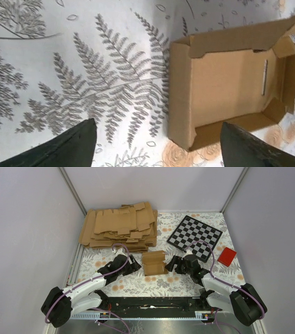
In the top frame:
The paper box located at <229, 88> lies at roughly 0.260m from the camera.
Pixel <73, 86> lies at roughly 0.181m from the camera.
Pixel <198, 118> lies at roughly 0.245m from the camera.
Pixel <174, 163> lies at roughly 0.241m from the camera.
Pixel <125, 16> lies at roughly 0.192m from the camera.
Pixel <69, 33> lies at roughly 0.174m from the camera.
